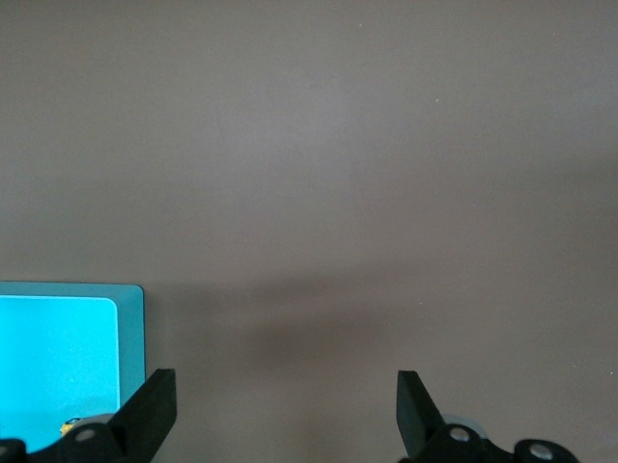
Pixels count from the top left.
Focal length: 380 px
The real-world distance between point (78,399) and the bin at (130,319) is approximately 20.8 centimeters.
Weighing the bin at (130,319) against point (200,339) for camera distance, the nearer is the bin at (130,319).
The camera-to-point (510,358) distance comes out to 59.1 centimeters.
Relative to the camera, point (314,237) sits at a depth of 55.6 centimeters.
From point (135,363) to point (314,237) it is 30.2 centimeters.
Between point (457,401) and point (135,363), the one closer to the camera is point (135,363).
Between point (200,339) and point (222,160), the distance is 27.1 centimeters.
